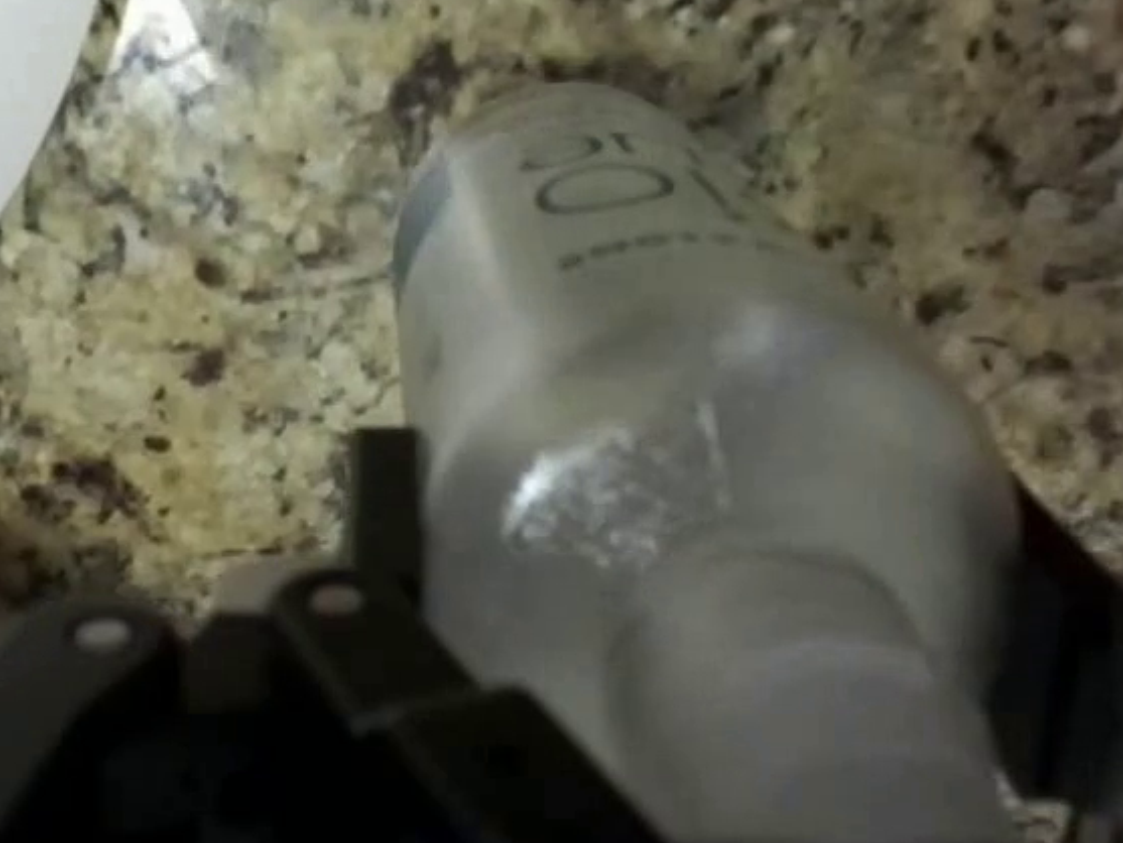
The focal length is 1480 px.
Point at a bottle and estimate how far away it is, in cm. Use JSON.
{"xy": [714, 480], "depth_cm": 13.4}
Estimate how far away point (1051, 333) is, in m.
0.276
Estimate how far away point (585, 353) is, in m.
0.141
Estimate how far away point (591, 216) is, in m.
0.171
